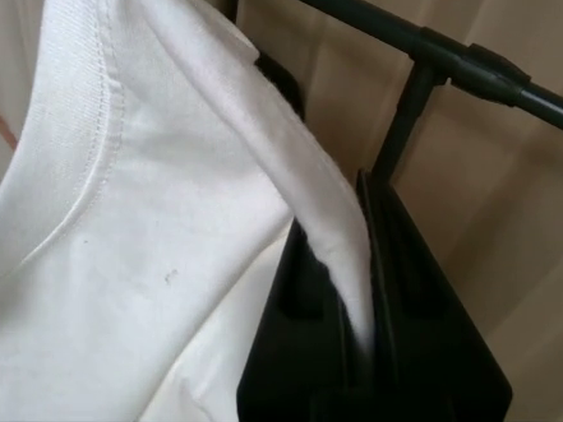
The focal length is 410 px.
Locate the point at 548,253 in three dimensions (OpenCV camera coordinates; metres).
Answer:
(0.349, 0.055, 0.514)

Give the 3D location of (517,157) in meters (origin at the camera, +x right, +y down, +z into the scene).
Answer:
(0.300, -0.068, 0.501)

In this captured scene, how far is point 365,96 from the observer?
585mm

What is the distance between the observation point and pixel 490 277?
594mm

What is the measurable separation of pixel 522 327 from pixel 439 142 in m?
0.31

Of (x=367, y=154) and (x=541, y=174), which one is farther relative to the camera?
(x=367, y=154)

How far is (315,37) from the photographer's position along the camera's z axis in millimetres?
572

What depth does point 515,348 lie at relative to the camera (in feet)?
2.04

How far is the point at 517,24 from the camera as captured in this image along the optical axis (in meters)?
0.43

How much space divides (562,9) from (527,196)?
221 millimetres

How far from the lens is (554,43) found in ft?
1.41

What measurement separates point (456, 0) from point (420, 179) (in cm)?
23.8

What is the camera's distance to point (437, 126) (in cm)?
53.5

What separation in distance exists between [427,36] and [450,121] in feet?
0.83

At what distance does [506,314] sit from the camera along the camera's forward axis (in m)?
0.60

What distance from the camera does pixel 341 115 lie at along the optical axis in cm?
62.4

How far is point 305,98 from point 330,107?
0.04m

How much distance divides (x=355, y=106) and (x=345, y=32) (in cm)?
10.4

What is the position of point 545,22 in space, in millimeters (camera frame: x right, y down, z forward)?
(284, -203, 419)
